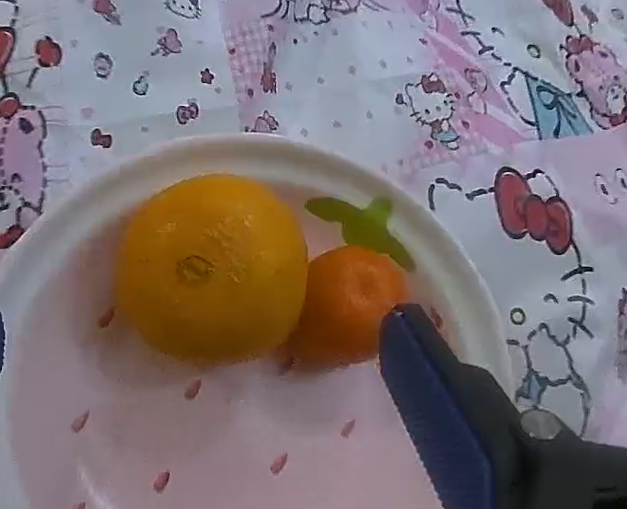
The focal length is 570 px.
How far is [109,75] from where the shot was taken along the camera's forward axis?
20.8 centimetres

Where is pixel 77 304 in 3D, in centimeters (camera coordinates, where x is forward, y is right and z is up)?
(18.6, -8.1, -1.9)

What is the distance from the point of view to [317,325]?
7.77 inches

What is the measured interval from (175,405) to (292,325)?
54 mm

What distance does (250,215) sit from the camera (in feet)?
0.564

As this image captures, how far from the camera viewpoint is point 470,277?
228 millimetres

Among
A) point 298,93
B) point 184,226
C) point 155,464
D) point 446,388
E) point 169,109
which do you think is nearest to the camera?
point 446,388

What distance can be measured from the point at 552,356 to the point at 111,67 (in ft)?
0.753

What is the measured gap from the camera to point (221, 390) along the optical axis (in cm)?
20.6

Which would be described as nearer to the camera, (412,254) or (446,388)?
(446,388)

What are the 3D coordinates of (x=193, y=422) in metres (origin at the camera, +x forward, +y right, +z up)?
(0.199, -0.041, -0.063)

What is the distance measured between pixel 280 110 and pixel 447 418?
0.577 feet

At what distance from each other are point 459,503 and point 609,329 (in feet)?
0.693

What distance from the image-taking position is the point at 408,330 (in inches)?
4.34

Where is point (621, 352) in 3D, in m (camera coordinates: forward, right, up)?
(0.262, 0.162, -0.055)

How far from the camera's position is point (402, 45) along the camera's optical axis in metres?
0.265

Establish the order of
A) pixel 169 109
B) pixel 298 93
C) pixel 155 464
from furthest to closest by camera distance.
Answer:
pixel 298 93 → pixel 169 109 → pixel 155 464

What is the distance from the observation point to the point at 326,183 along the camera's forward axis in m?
0.223

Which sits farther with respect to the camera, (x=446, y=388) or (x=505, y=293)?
(x=505, y=293)

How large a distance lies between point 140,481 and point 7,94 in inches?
6.15

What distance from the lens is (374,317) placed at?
19.8 cm

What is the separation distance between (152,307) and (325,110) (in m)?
0.122
